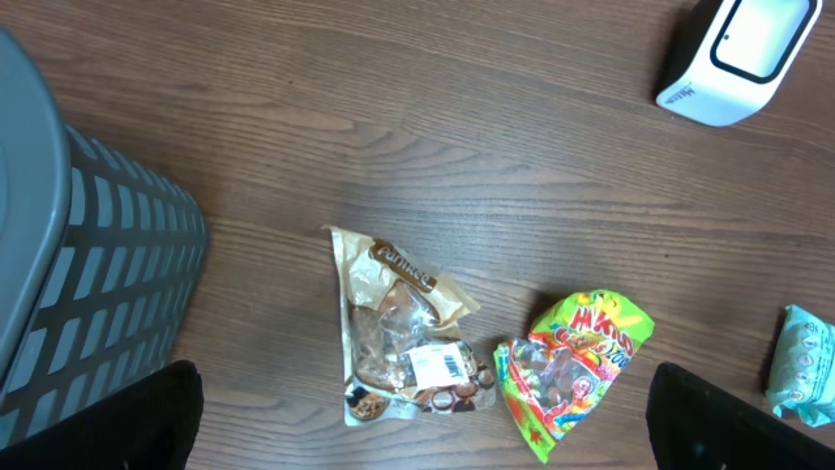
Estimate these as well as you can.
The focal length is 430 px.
The left/right displacement of the packet at (x=557, y=370) relative to the tool tip is 131 millimeters to the right.
Compared with the fingertips, the grey slatted bin at (x=102, y=226) sits off to the side by 158 millimeters to the left.
Ignoring sideways offset, the grey slatted bin at (x=102, y=226) is ahead of the fingertips along the gripper's pointing direction by 119 millimeters.
For the fingertips to be even with the packet at (x=557, y=370), the arm must advance 234 millimeters.
